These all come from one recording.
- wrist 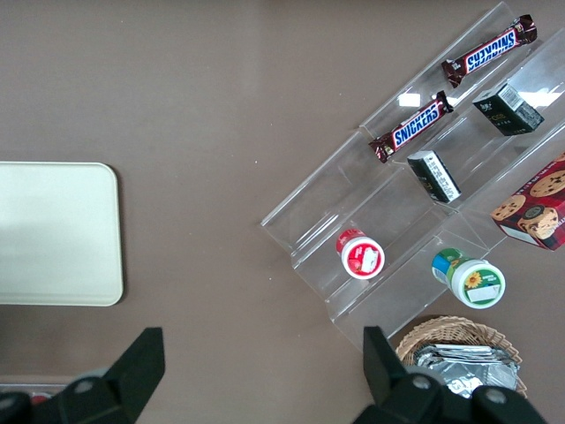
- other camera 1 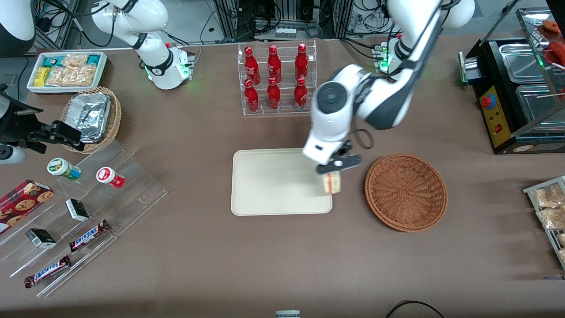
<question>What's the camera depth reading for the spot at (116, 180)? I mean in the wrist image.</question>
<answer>About 23.8 inches from the camera.</answer>
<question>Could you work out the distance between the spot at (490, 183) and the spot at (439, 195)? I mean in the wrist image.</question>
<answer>Best guess: 3.6 inches.</answer>
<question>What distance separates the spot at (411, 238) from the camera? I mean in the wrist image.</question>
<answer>23.7 inches.</answer>
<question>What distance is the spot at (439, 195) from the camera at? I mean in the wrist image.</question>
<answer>Depth: 18.4 inches.</answer>
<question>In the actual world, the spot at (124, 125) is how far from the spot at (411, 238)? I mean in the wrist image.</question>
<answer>Close to 20.7 inches.</answer>
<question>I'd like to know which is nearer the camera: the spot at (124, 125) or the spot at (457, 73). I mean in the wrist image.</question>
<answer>the spot at (457, 73)</answer>
